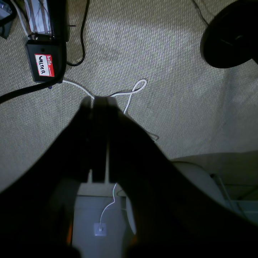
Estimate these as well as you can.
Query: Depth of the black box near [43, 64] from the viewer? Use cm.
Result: 65.4 centimeters
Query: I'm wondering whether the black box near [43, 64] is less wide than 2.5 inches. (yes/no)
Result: no
